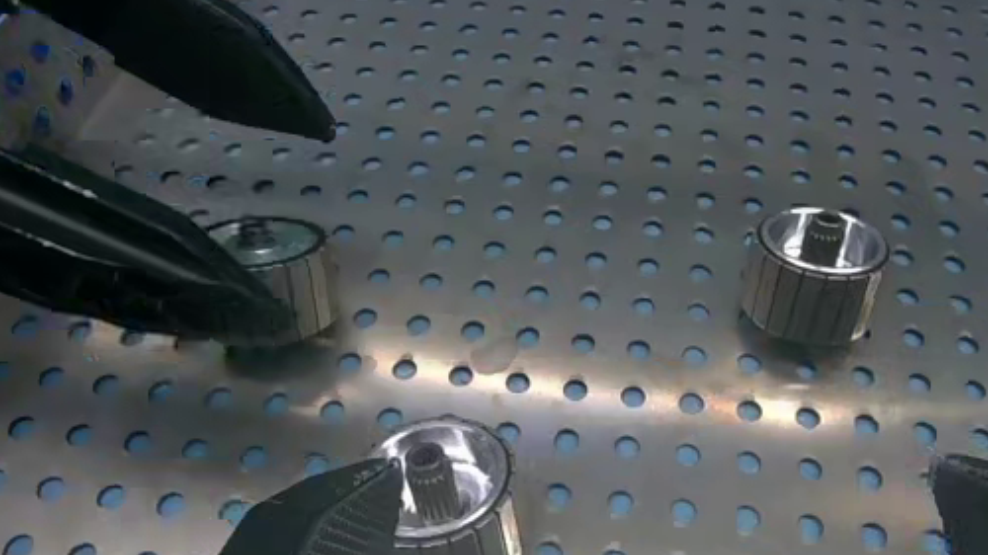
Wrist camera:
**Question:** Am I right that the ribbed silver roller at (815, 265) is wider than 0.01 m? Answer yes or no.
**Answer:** yes

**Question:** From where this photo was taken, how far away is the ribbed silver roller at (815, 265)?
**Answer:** 20.8 cm

